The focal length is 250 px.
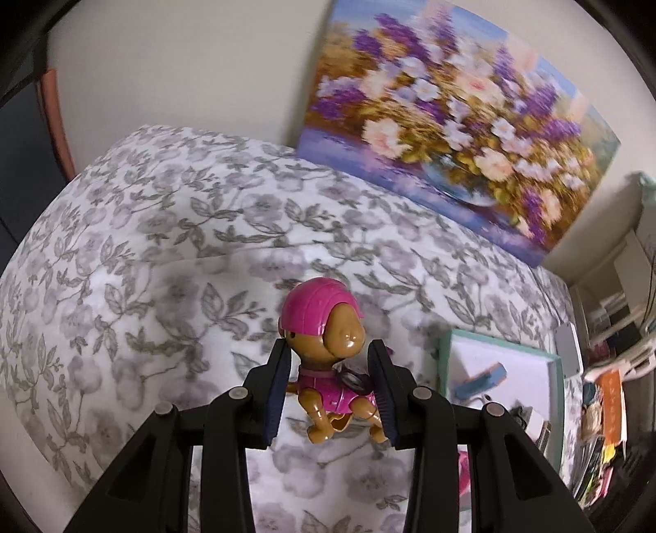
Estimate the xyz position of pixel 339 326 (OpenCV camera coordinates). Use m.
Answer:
(0.005, 0.018, 0.099)

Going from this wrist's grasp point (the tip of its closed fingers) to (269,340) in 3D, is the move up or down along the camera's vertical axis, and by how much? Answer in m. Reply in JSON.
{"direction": "down", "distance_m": 0.030}

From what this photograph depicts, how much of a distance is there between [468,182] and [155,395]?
1.856 feet

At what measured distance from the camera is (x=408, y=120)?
1.133 ft

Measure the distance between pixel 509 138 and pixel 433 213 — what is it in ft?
0.710

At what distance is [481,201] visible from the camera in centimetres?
39.8

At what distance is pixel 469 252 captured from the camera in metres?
0.410

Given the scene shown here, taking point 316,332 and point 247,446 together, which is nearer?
point 247,446

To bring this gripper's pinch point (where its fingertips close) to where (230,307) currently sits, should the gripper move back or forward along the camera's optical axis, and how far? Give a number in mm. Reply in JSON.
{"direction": "forward", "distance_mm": 144}

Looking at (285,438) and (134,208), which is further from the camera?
(134,208)

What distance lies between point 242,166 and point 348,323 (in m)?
0.413

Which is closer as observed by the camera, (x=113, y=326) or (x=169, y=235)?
(x=113, y=326)

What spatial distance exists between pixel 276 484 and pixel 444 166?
519 mm

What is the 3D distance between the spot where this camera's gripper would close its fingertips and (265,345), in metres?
0.151

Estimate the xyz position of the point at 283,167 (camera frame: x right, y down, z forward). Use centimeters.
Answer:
(-8.0, -21.1, 42.7)

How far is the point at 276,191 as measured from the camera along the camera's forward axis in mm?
388

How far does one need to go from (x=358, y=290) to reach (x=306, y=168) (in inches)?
10.31

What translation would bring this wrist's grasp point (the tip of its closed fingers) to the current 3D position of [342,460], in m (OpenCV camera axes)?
(0.016, 0.148, 0.081)

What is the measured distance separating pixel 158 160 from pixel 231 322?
1.299 ft

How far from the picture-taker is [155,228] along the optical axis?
306 millimetres

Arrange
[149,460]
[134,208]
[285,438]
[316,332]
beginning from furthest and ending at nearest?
[134,208]
[285,438]
[316,332]
[149,460]

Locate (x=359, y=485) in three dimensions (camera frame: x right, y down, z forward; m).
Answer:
(0.034, 0.212, 0.198)

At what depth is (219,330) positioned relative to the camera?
0.847 ft

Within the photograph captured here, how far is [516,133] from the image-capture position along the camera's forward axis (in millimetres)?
283

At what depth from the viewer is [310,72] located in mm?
359

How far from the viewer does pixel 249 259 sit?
0.302 metres

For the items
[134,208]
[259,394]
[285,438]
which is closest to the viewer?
[259,394]
